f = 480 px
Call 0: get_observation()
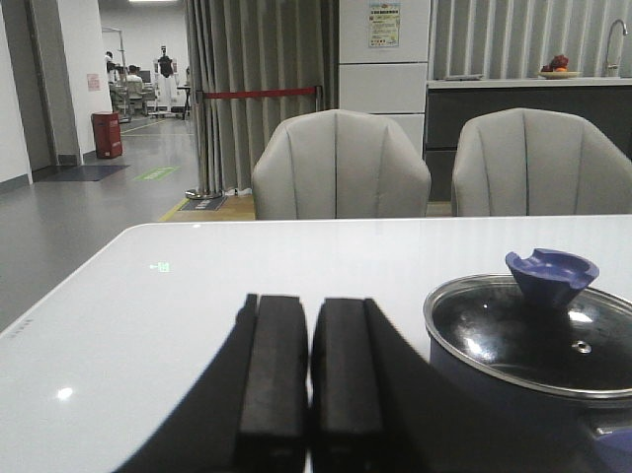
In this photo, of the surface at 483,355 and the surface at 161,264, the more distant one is the surface at 161,264.
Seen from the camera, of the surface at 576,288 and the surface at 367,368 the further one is the surface at 576,288.
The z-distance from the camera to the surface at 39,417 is 0.41m.
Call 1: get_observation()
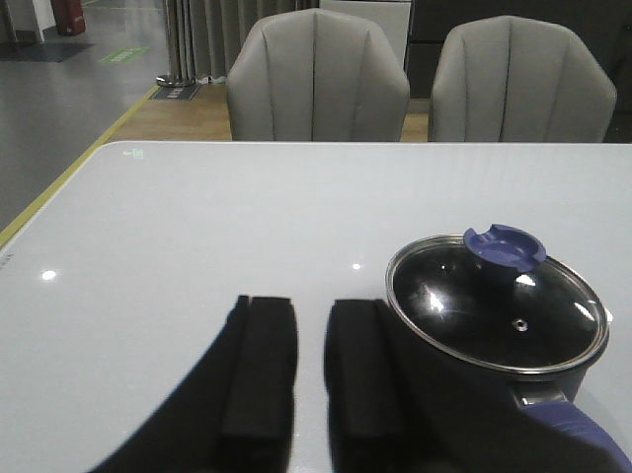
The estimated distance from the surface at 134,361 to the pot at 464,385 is 0.42m.
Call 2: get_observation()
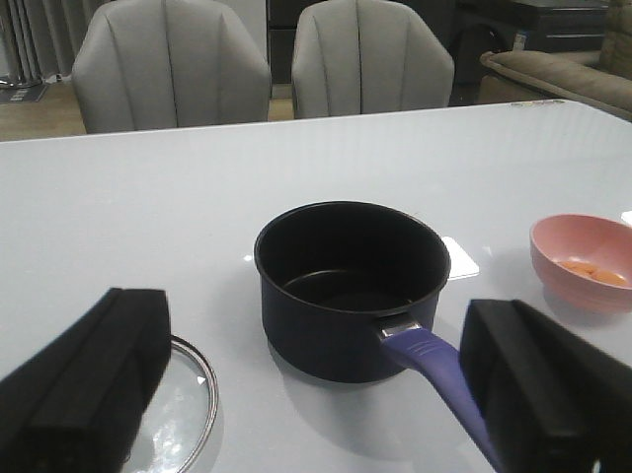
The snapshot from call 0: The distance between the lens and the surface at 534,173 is 1.36m.
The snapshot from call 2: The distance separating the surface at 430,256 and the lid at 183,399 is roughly 0.24m.
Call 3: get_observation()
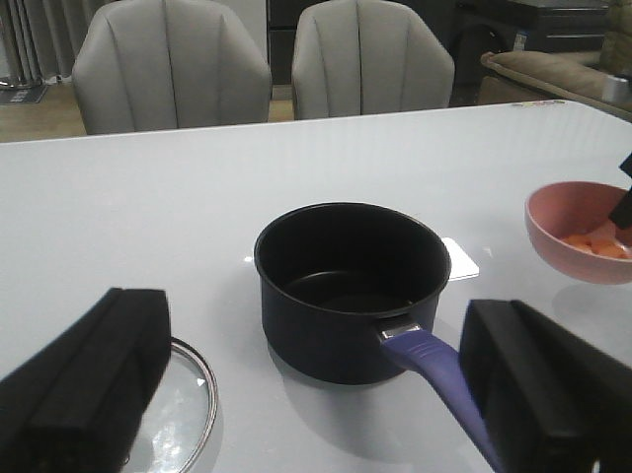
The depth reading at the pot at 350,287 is 0.51m.
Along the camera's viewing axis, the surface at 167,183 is 0.71m out.
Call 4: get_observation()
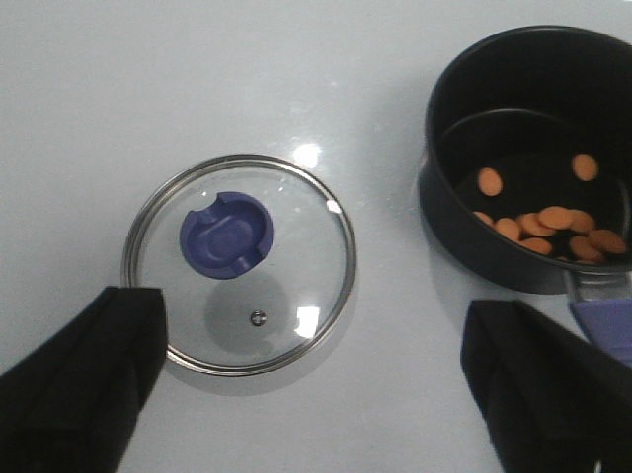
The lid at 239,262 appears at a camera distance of 0.31m.
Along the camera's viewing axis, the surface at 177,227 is 0.38m out.
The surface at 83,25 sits 0.47m from the camera.
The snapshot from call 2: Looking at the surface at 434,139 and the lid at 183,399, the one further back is the surface at 434,139.
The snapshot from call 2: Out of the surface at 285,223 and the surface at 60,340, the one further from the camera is the surface at 285,223.
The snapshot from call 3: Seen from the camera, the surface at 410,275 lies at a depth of 0.48m.
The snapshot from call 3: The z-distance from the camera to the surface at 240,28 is 1.29m.
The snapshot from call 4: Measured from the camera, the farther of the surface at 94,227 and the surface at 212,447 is the surface at 94,227.
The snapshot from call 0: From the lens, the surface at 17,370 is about 0.47m away.
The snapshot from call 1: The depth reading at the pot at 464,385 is 0.09m.
